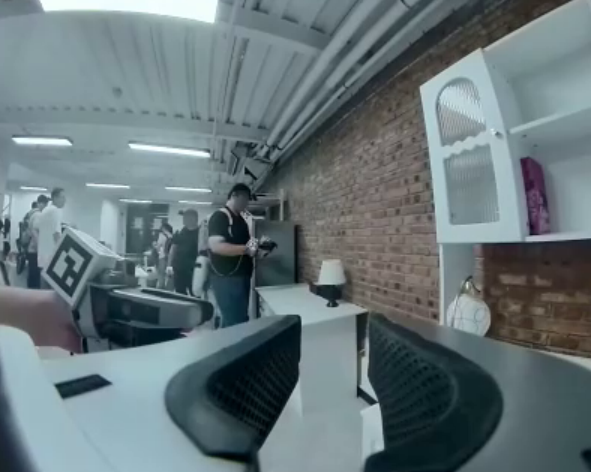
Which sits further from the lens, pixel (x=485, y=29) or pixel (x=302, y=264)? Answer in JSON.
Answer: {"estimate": "pixel (x=302, y=264)"}
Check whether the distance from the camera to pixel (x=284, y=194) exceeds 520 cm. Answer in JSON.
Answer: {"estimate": false}
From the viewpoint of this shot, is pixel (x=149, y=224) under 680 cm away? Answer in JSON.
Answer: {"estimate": true}
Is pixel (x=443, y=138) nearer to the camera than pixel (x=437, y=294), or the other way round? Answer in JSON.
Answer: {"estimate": "pixel (x=443, y=138)"}
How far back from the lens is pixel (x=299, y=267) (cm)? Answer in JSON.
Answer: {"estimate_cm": 298}
